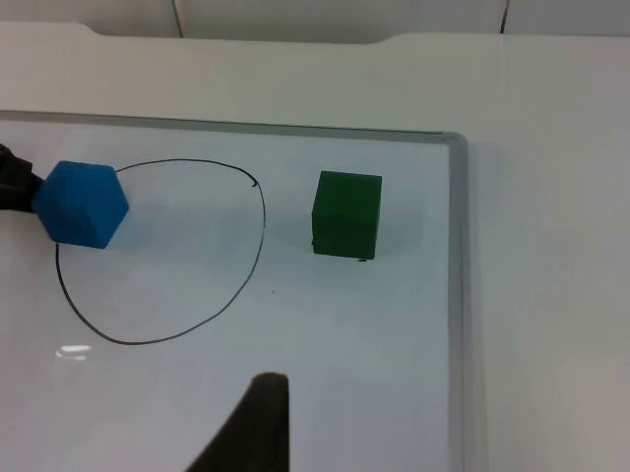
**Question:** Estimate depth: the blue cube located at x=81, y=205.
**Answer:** approximately 46.2 centimetres

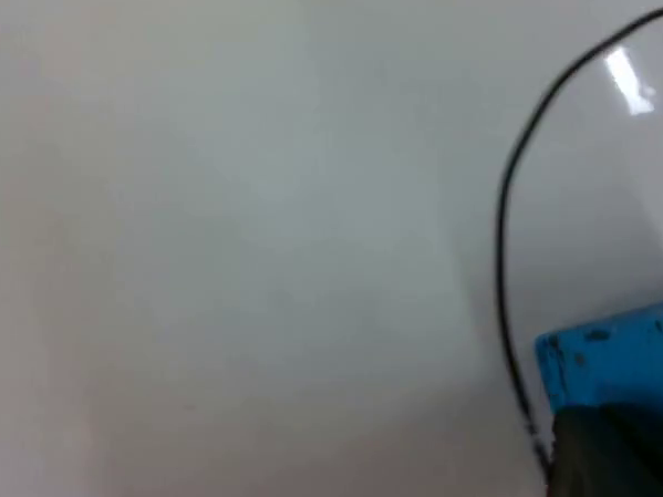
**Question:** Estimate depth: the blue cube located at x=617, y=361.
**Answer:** approximately 12.5 centimetres

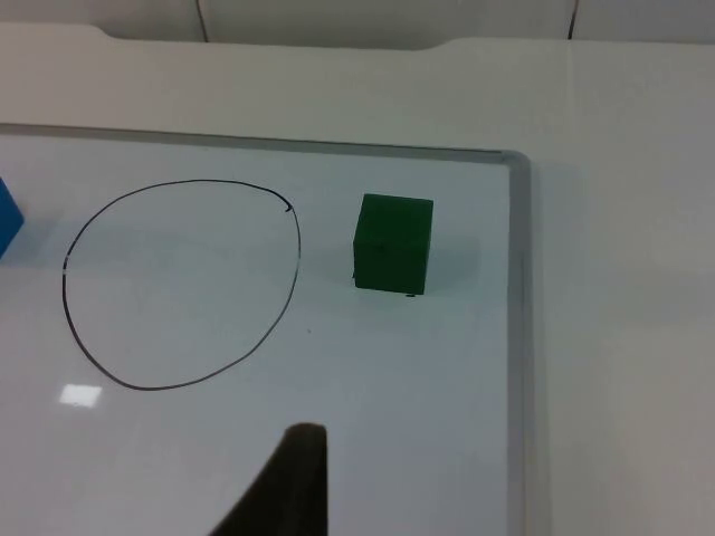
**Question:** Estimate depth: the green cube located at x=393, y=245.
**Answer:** approximately 44.5 centimetres

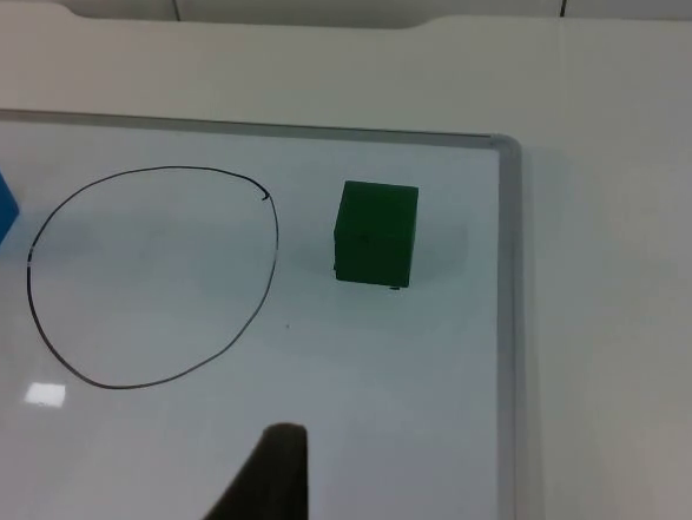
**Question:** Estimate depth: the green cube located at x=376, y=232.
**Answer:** approximately 44.6 centimetres

